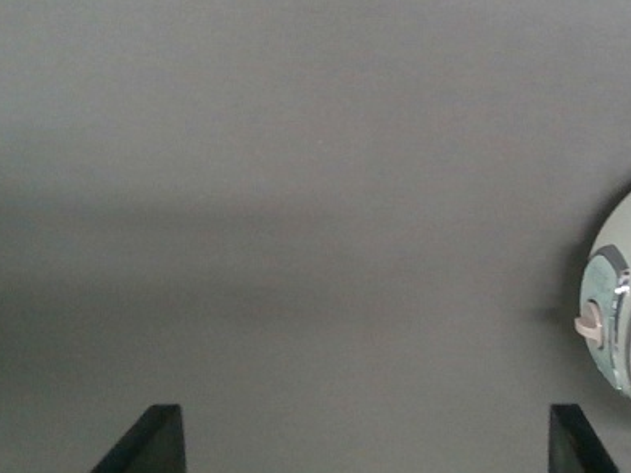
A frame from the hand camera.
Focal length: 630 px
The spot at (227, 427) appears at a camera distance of 67 centimeters.
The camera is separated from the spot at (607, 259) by 48 centimeters.
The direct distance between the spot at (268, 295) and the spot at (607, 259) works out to 31 centimeters.
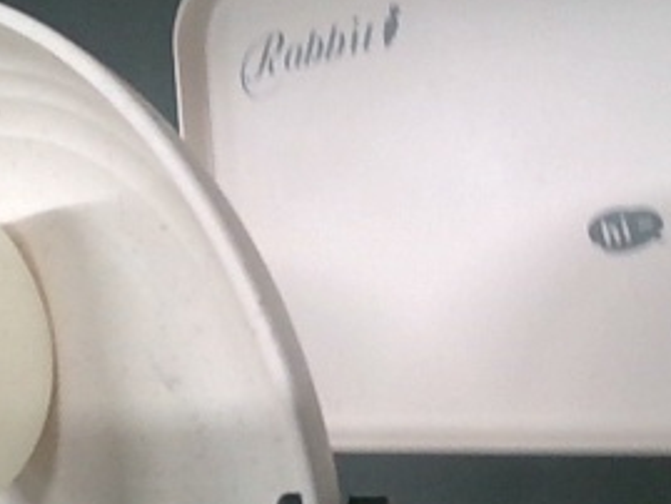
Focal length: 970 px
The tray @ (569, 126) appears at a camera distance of 35 centimeters.
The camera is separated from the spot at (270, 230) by 43 centimeters.
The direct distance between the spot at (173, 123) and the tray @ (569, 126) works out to 19 centimeters.
